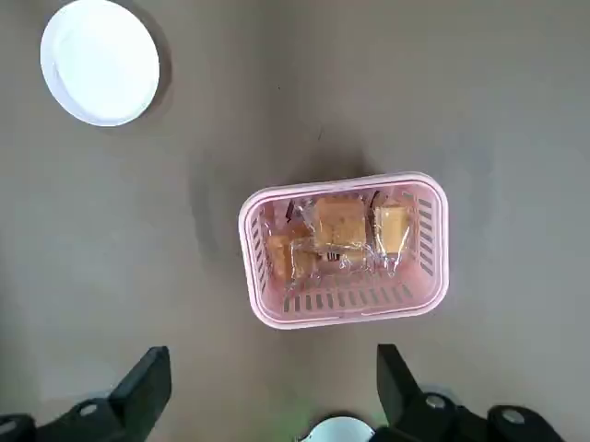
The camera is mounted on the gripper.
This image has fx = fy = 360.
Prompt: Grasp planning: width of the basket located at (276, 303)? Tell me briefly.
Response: About 26.8 cm.

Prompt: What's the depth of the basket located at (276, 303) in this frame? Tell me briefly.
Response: About 53.8 cm from the camera.

